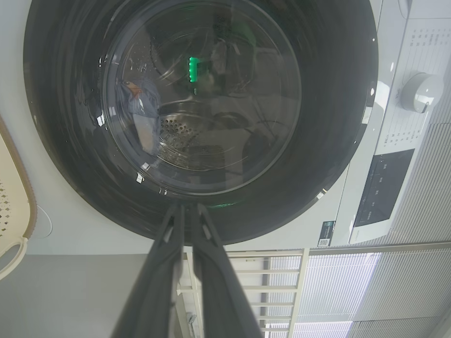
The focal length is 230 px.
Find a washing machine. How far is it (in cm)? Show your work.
Location: (244, 107)
Endpoints: (35, 125), (426, 125)
Size in the image = 426 - 35 = 391 px
Real size: about 56.4 cm
Distance from the camera = focal length * real size / size in the image = 230 * 56.4 / 391 = 33.2 cm
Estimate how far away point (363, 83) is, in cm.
28.2
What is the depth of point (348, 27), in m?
0.255
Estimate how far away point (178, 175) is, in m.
0.410
